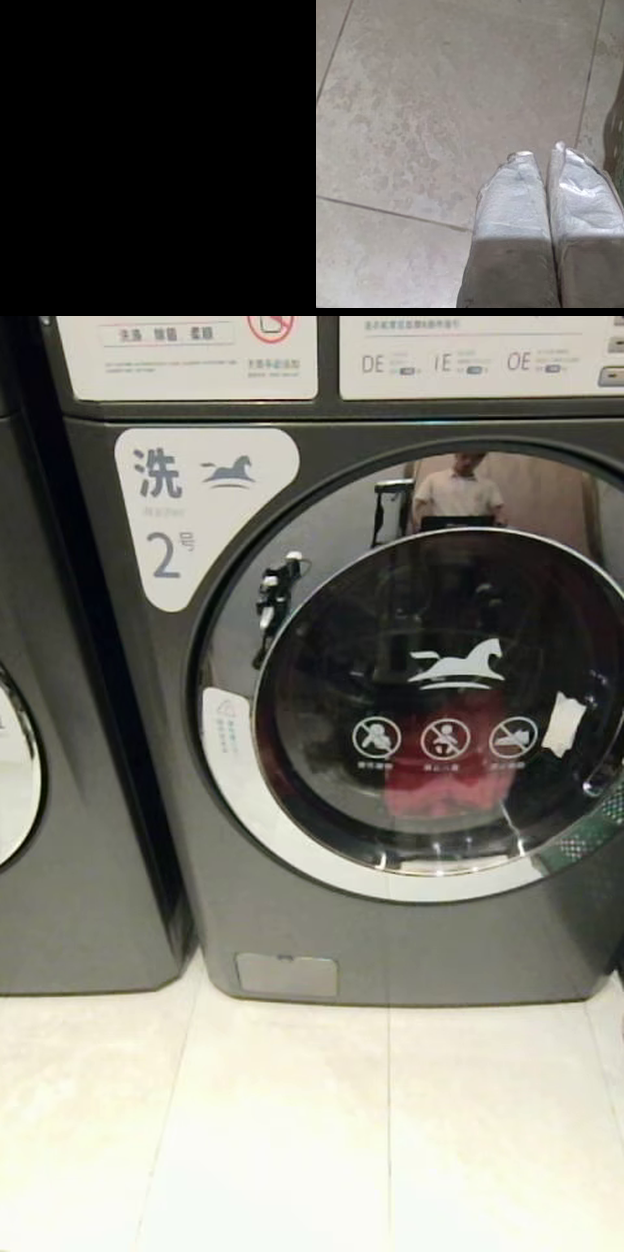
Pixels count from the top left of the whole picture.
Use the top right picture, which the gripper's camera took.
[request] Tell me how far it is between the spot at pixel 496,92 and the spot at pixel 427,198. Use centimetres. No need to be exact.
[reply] 17 centimetres
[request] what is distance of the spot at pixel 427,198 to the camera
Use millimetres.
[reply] 748 millimetres
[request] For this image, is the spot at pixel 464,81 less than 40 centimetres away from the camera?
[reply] no
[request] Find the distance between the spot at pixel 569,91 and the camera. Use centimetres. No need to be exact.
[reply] 80 centimetres
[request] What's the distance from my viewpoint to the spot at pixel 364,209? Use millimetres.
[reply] 744 millimetres
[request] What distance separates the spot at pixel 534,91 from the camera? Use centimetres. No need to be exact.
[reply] 80 centimetres
